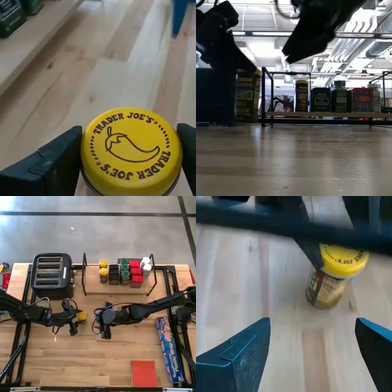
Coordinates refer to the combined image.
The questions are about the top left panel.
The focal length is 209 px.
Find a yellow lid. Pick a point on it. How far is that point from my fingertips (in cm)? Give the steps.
Where the fingertips would meet: pixel (128, 134), depth ≈ 11.0 cm
Yellow lid: pixel (131, 148), depth ≈ 8.7 cm
Forward = object depth - fingertip depth = 8.7 - 11.0 = -2.3 cm
Right of the fingertips ≈ -0.1 cm
Down from the fingertips ≈ 0.2 cm
Total distance = sqrt(forward^2 + right^2 + down^2) = sqrt((-2.3)^2 + (-0.1)^2 + 0.2^2) = 2.3 cm
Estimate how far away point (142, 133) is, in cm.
9.2
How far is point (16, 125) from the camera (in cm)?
25.9
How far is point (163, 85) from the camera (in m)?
0.291
